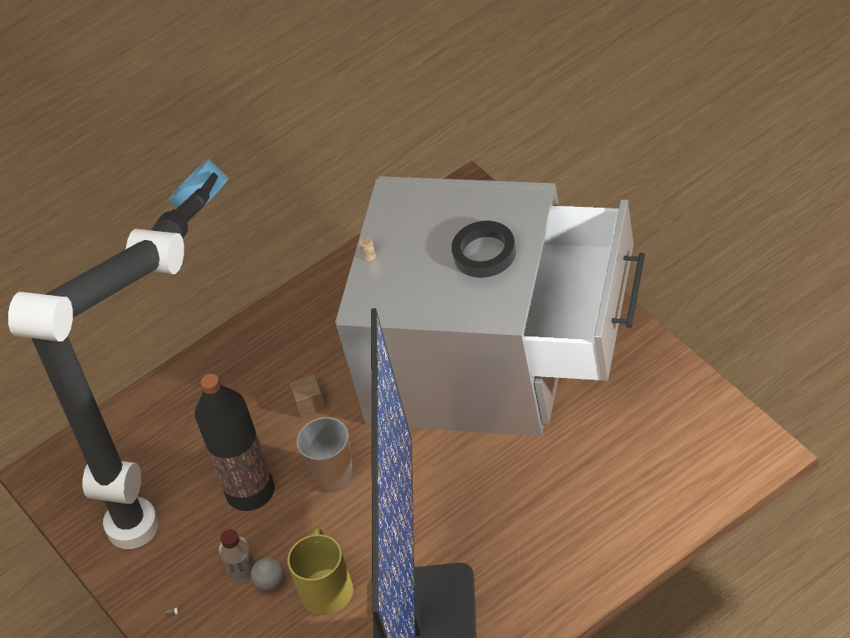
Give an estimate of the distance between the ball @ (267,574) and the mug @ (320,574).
About 0.3 feet
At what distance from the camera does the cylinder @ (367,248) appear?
About 12.9 feet
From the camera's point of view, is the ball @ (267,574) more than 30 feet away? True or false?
False
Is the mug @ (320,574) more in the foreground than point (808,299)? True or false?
True
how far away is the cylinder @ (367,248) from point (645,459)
About 2.0 feet
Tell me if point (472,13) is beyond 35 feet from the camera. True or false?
False
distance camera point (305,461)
About 12.9 feet
